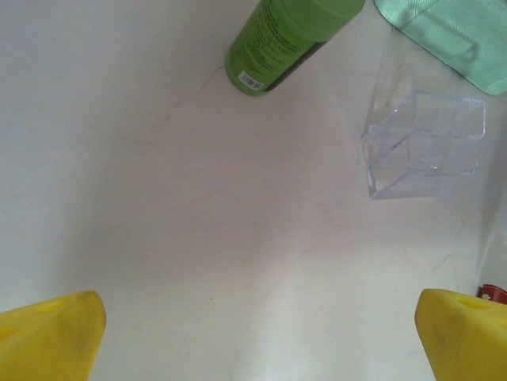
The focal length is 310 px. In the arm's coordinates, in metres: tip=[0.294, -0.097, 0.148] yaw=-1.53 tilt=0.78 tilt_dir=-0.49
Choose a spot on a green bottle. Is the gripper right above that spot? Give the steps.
Green bottle: at (285, 40)
Where the gripper would land: (171, 278)
Gap right in the picture ~ 0.047 m
Gap up in the picture ~ 0.142 m
Picture right, in the arm's axes = (cos(yaw), sin(yaw)) = (cos(-1.53), sin(-1.53)) = (0.041, -0.999)
Picture up, in the arm's axes = (-sin(yaw), cos(yaw)) = (0.999, 0.041)
Move = gap right * picture right + gap up * picture up = 0.047 * (0.041, -0.999) + 0.142 * (0.999, 0.041) = (0.144, -0.041) m
New position = tip + move = (0.294, -0.097) + (0.144, -0.041) = (0.438, -0.138) m
Length of the move = sqrt(0.144**2 + (-0.041)**2) = 0.150 m
Lined up (within 0.02 m)? 0.150 >= 0.02, so no
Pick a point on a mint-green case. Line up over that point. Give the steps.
Mint-green case: at (451, 32)
Where the gripper would land: (171, 278)
Gap right in the picture ~ 0.282 m
Gap up in the picture ~ 0.250 m
Picture right, in the arm's axes = (cos(yaw), sin(yaw)) = (cos(-1.53), sin(-1.53)) = (0.041, -0.999)
Picture up, in the arm's axes = (-sin(yaw), cos(yaw)) = (0.999, 0.041)
Move = gap right * picture right + gap up * picture up = 0.282 * (0.041, -0.999) + 0.250 * (0.999, 0.041) = (0.261, -0.271) m
New position = tip + move = (0.294, -0.097) + (0.261, -0.271) = (0.555, -0.368) m
Length of the move = sqrt(0.261**2 + (-0.271)**2) = 0.376 m
Lined up before the move (within 0.02 m)? 0.376 >= 0.02, so no
